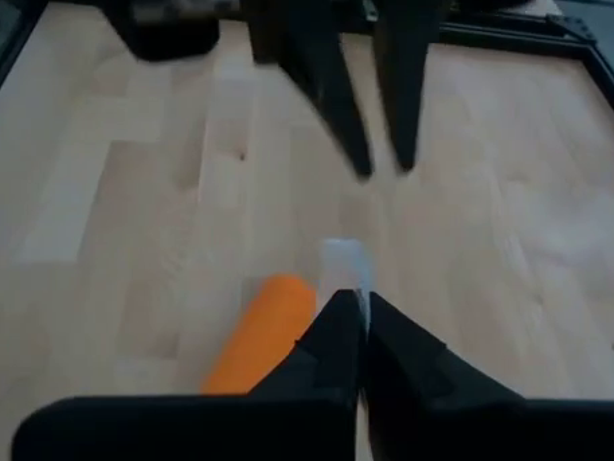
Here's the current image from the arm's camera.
**Question:** What depth would a depth sensor at the camera report for the spot at (607, 358) (cm)? Just the number.
**Answer:** 34.9

**Question:** Work out how far the spot at (211, 160) is from the camera's viewpoint. Give it in cm. Just the number.
**Answer:** 41.9

**Question:** In this picture, how far from the camera is the spot at (513, 113) (cm)? Just the number.
**Answer:** 52.8

**Question:** How far does the spot at (191, 211) lie from the point of view of this shot (cm)? Just the number.
**Answer:** 38.1

**Question:** What's the range from the camera to the spot at (574, 61) (cm)? Just the number.
**Answer:** 62.2

